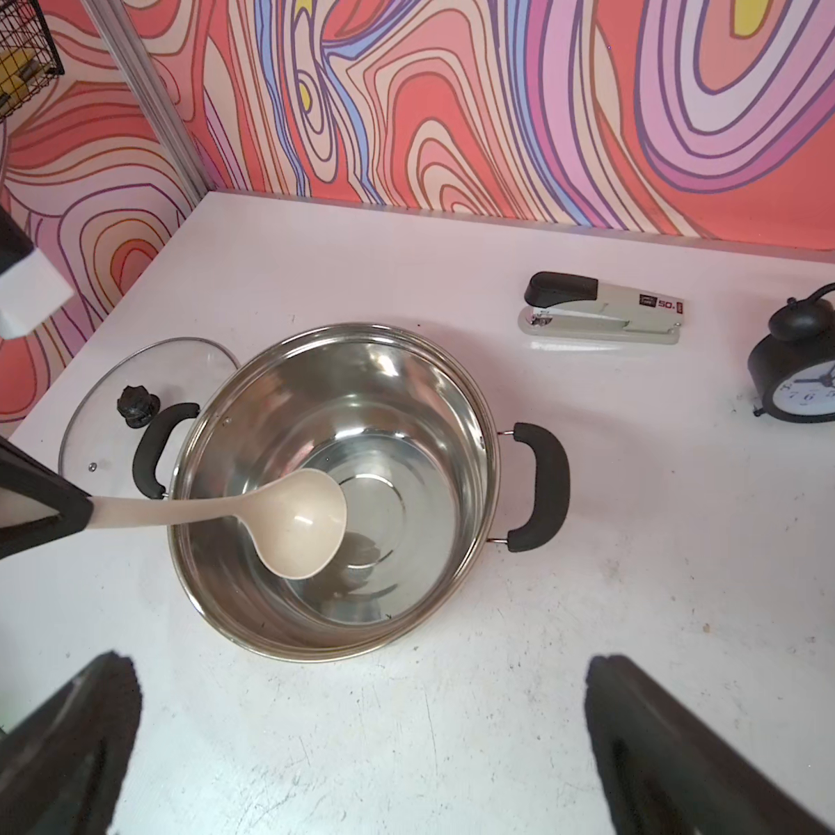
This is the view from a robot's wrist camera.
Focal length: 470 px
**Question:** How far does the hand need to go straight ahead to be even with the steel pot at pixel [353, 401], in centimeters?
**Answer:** The steel pot at pixel [353, 401]: 36.1 cm.

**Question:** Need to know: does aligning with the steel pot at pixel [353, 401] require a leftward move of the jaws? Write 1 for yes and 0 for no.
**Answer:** 1

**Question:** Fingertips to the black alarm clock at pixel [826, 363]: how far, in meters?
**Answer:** approx 0.438 m

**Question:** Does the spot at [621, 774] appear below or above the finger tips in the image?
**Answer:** The spot at [621, 774] appears below the finger tips in the image.

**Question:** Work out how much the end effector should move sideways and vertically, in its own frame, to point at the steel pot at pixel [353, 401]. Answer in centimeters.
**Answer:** Move the gripper 2.0 cm left and 10.8 cm down.

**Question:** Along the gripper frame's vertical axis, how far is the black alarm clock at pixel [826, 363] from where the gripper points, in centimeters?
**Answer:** It's 3.6 cm down in the gripper's frame.

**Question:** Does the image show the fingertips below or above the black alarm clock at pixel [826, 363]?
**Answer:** In the image, the fingertips are below the black alarm clock at pixel [826, 363].

